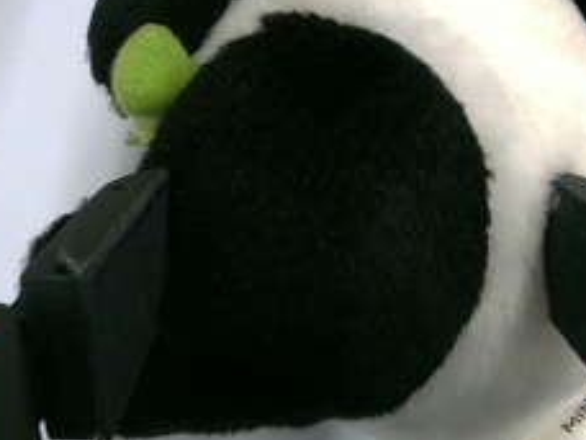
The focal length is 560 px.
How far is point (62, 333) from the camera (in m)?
0.065
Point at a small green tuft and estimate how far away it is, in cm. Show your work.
Pixel: (150, 65)
Edge pixels: (122, 114), (174, 34)
Size in pixels = sqrt((174 - 122)^2 + (114 - 34)^2) = 95 px
Real size ≈ 1.6 cm
Depth = focal length * real size / size in pixels = 560 * 1.6 / 95 = 9.4 cm
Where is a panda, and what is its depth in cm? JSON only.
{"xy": [337, 248], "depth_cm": 8.7}
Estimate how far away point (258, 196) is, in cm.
8.9
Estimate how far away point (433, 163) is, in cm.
8.8
